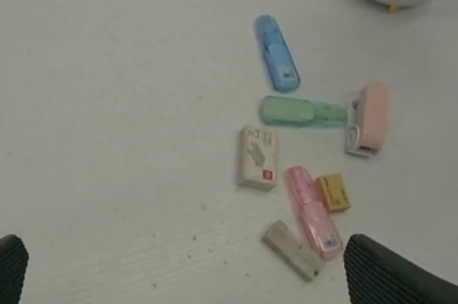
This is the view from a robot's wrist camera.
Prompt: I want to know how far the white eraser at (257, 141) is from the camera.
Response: 464 mm.

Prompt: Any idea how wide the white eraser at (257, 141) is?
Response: It measures about 30 mm.

